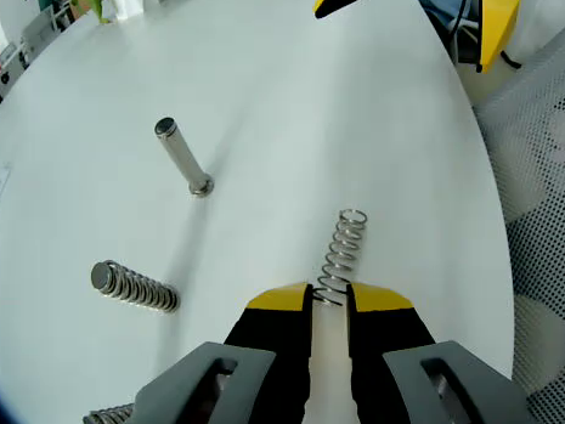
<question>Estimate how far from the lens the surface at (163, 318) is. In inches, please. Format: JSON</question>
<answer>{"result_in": 5.2}</answer>
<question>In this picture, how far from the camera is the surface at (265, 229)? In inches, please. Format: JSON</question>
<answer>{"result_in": 5.9}</answer>
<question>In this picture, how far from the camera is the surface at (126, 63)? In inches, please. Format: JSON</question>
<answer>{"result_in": 10.2}</answer>
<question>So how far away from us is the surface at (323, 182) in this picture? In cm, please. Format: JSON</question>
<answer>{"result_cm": 15.8}</answer>
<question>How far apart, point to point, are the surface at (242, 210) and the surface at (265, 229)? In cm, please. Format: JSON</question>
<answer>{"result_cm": 1.9}</answer>
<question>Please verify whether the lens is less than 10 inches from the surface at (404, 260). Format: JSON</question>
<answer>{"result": true}</answer>
